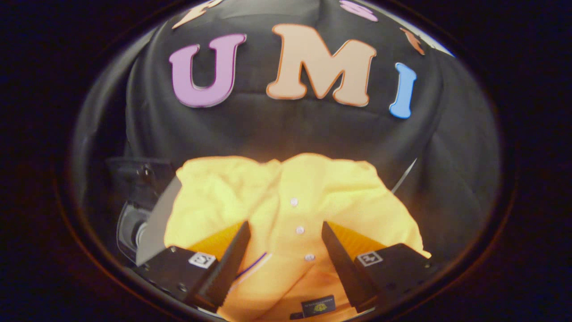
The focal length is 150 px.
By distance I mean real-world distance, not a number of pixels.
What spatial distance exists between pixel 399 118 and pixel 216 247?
2.282 ft

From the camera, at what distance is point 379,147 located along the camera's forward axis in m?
0.54

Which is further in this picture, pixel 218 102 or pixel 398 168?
pixel 398 168

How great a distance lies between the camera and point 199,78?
0.32 meters

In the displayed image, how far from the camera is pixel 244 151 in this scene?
500mm

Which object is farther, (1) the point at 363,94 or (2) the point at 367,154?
(2) the point at 367,154

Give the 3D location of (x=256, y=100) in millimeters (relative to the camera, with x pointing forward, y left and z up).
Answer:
(391, 101, 228)

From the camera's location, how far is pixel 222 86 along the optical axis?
348 millimetres

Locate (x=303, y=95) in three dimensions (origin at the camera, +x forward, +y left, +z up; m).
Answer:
(0.389, -0.039, 0.243)

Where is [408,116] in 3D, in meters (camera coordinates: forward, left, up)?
(0.439, -0.508, 0.251)

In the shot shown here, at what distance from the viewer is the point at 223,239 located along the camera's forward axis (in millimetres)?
100

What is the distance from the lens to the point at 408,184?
0.70 meters

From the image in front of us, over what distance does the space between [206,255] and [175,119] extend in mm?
554

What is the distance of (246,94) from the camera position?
374 millimetres

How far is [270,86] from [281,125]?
14.9 cm

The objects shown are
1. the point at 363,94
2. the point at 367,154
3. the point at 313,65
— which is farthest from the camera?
the point at 367,154

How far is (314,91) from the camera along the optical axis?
15.01 inches

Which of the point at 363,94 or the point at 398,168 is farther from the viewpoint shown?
the point at 398,168

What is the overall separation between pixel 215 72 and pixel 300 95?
0.28m

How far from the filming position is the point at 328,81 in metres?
0.36

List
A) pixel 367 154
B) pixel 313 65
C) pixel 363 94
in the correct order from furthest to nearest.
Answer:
pixel 367 154 → pixel 363 94 → pixel 313 65

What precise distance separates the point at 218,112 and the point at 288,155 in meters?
0.30
